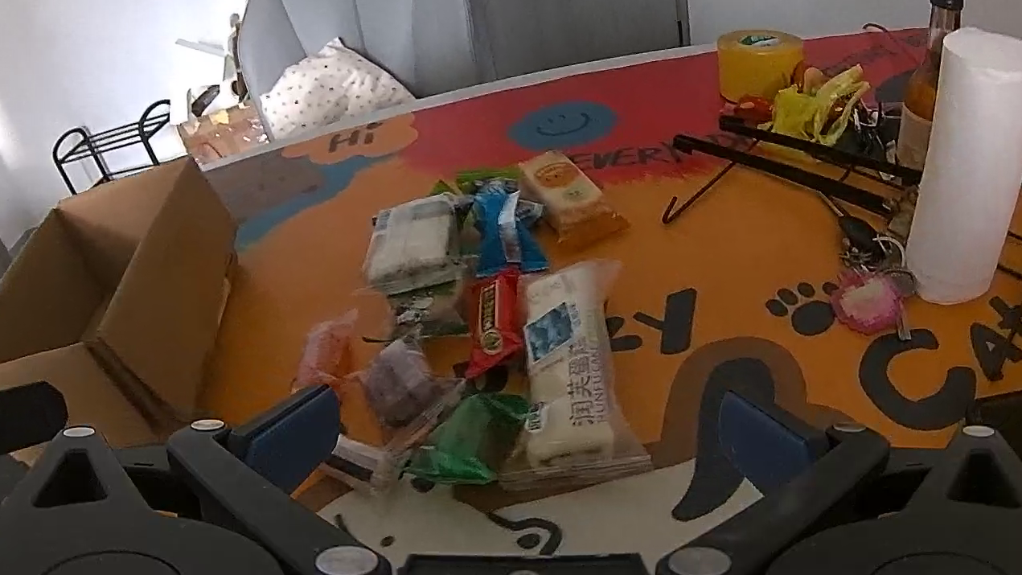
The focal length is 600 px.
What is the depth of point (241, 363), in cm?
36.4
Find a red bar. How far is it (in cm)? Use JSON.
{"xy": [495, 322], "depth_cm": 32.2}
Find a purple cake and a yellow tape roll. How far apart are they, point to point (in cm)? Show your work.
Purple cake: pixel (399, 382), depth ≈ 29.2 cm
Yellow tape roll: pixel (758, 60), depth ≈ 47.3 cm
Offset in the image plane ≈ 34.8 cm
Depth offset = 47.3 − 29.2 = 18.1 cm
Straight-line distance = √(offset in the image plane² + depth offset²) = √(34.8² + 18.1²) = 39.2 cm
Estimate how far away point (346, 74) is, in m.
1.065
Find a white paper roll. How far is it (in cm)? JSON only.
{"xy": [978, 165], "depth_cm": 23.4}
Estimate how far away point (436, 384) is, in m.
0.293
